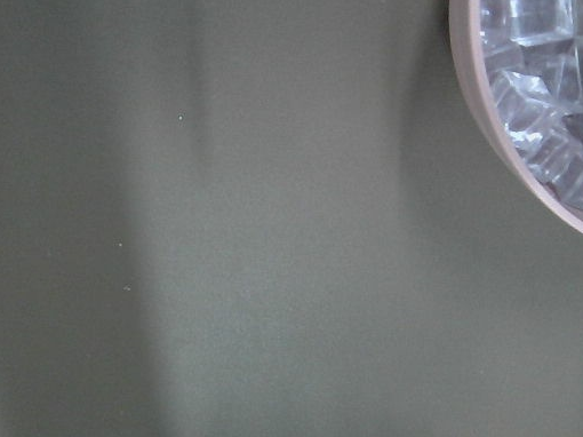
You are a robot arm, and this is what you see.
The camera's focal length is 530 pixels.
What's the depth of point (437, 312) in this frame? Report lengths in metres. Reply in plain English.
Point (437, 312) has a depth from the camera of 0.305 m.
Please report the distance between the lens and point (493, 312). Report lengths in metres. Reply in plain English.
The camera's distance to point (493, 312) comes out to 0.308 m.
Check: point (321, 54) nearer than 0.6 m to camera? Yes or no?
Yes.
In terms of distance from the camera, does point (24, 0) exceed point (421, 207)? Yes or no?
No.
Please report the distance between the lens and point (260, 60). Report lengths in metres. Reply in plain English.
Measured from the camera, point (260, 60) is 0.260 m away.
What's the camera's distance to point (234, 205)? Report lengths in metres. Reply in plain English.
The depth at point (234, 205) is 0.279 m.
